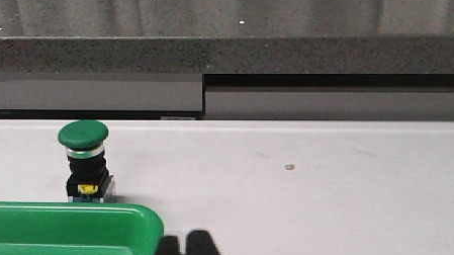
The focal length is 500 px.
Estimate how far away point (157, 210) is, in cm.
41.6
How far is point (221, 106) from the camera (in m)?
0.554
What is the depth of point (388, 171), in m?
0.454
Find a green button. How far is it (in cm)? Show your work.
Pixel: (85, 134)
Opposite edges: (59, 135), (107, 135)
Span in pixels = 107 − 59 = 48 px
Real span ≈ 3.6 cm
Distance from the camera = focal length × real span ÷ span in pixels = 500 × 3.6 ÷ 48 = 37.5 cm
